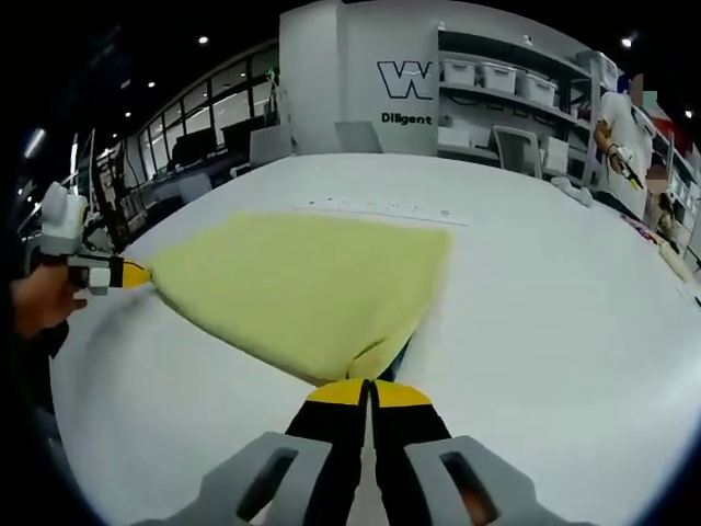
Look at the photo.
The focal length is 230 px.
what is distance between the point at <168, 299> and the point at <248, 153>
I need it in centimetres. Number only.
228.6
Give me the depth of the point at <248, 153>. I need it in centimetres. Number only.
187.2
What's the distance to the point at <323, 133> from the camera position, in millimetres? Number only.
2035
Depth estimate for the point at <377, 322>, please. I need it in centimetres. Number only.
16.2
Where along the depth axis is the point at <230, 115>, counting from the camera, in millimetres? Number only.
2693
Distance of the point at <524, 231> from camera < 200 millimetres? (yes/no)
No.
